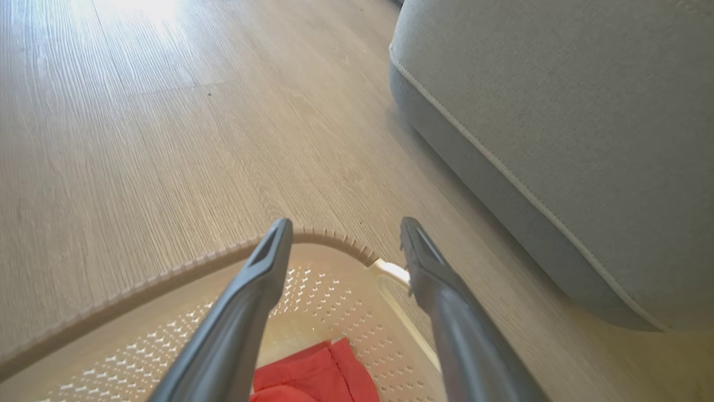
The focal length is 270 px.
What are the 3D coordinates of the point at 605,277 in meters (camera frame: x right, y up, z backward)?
(0.293, -0.100, -0.303)

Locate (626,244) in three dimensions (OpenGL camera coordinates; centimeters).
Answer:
(29.3, -5.7, -27.9)

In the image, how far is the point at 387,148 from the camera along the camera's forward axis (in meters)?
0.50

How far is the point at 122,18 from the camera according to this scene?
51.0 centimetres

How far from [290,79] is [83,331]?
50.2 centimetres

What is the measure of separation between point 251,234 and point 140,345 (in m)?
0.17

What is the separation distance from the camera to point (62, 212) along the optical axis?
0.972 feet

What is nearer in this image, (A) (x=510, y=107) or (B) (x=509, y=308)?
(A) (x=510, y=107)

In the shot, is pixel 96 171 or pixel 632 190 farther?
pixel 96 171

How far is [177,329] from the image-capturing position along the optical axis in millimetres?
191

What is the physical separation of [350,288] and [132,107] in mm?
431

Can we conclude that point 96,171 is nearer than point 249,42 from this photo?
Yes

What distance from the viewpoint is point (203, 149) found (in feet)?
1.29

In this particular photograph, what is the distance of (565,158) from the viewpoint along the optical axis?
30.0 centimetres

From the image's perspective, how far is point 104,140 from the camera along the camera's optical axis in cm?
36.0

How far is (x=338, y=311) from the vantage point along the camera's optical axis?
0.805 ft

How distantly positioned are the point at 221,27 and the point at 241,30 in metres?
0.04
